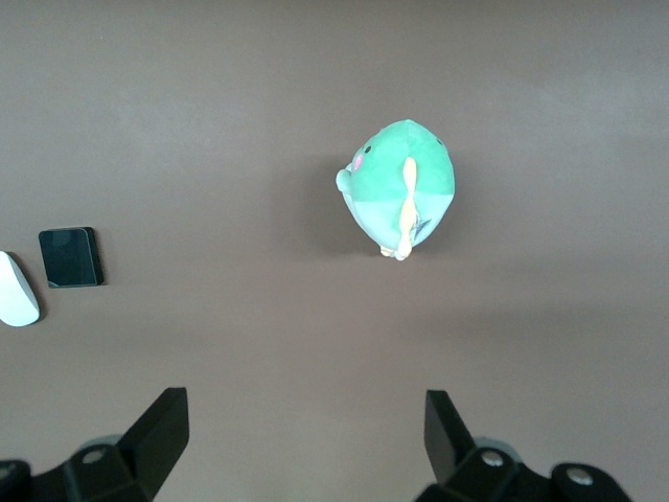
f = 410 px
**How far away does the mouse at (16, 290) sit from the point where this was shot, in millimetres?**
583 millimetres

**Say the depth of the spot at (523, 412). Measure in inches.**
23.6 inches

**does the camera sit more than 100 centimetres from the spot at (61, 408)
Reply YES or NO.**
NO

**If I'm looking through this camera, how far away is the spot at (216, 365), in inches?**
23.8 inches

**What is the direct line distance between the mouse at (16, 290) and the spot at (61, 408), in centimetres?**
19.9 centimetres

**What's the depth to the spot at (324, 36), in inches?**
20.3 inches

